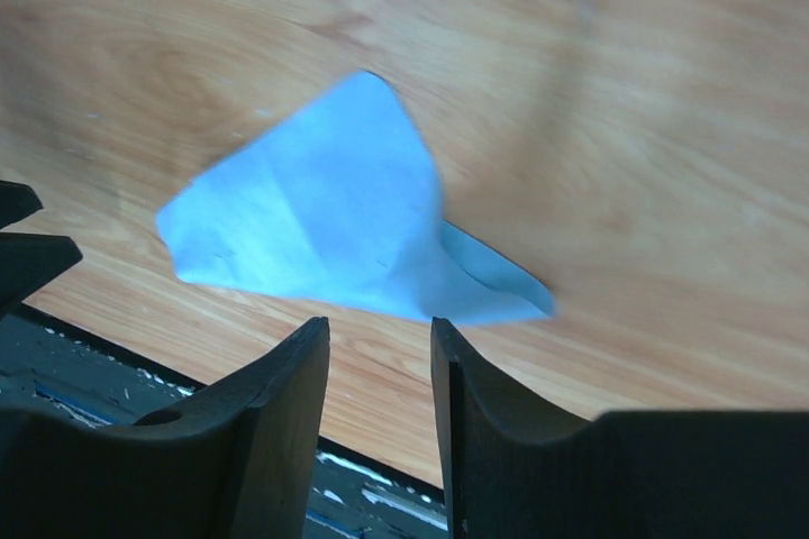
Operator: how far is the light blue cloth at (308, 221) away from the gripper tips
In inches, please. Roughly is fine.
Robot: 2 inches
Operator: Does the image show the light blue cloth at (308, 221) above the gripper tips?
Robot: yes
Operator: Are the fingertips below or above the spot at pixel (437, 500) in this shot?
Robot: above
